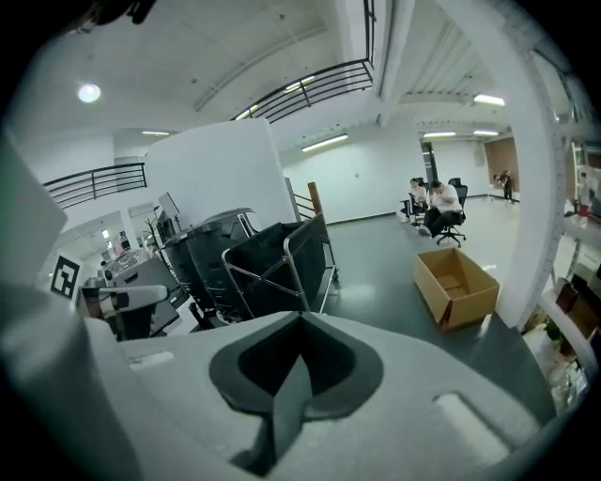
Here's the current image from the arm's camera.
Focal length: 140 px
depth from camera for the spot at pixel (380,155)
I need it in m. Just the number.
3.08
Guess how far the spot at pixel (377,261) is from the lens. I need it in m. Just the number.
1.69
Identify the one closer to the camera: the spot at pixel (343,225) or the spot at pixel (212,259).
spot at pixel (212,259)
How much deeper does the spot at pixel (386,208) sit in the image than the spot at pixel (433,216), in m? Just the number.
1.57
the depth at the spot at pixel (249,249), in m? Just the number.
0.82
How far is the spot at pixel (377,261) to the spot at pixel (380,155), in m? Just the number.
3.05
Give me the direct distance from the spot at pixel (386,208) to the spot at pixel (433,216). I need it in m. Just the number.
1.65
